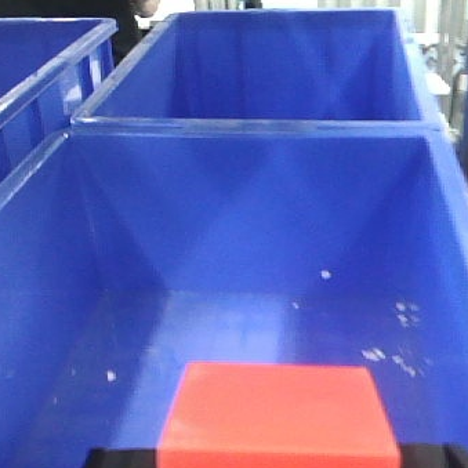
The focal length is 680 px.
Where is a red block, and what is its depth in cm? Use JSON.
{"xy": [278, 456], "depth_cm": 9.7}
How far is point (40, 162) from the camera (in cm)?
55.3
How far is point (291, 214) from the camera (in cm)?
63.3
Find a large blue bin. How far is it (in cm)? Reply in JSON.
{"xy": [343, 68], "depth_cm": 99.6}
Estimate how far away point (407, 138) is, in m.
0.591
